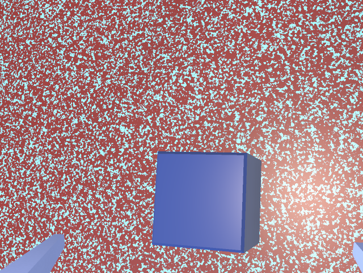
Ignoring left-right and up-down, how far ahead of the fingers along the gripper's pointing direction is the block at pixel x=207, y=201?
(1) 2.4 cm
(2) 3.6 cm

2

